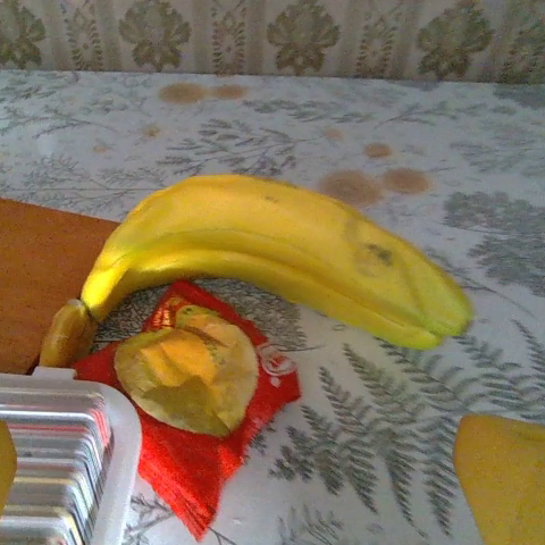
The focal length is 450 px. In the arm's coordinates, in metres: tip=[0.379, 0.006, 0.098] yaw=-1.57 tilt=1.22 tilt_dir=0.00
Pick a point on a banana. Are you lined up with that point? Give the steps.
Banana: pixel (270, 256)
Where the gripper would land if it went straight down: below the picture
Gap right in the picture ≈ 0.017 m
Gap up in the picture ≈ 0.097 m
Picture right, in the arm's axes = (cos(yaw), sin(yaw)) = (cos(-1.57), sin(-1.57)) = (0.001, -1.000)
Picture up, in the arm's axes = (-sin(yaw), cos(yaw)) = (1.000, 0.001)
Move = gap right × picture right + gap up × picture up = 0.017 × (0.001, -1.000) + 0.097 × (1.000, 0.001) = (0.097, -0.017) m
Goal = tip + move = (0.379, 0.006) + (0.097, -0.017) = (0.476, -0.011) m
Length of the move = √(0.097² + (-0.017)²) = 0.098 m
Lined up (within 0.02 m)? 0.098 ≥ 0.02, so no
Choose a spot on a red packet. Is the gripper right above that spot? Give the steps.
Red packet: pixel (192, 437)
Where the gripper would land if it went straight down: below the picture
Gap right in the picture ≈ -0.014 m
Gap up in the picture ≈ 0.025 m
Picture right, in the arm's axes = (cos(yaw), sin(yaw)) = (cos(-1.57), sin(-1.57)) = (0.001, -1.000)
Picture up, in the arm's axes = (-sin(yaw), cos(yaw)) = (1.000, 0.001)
Move = gap right × picture right + gap up × picture up = -0.014 × (0.001, -1.000) + 0.025 × (1.000, 0.001) = (0.025, 0.014) m
Goal = tip + move = (0.379, 0.006) + (0.025, 0.014) = (0.404, 0.020) m
Length of the move = √(0.025² + 0.014²) = 0.029 m
Lined up (within 0.02 m)? 0.029 ≥ 0.02, so no
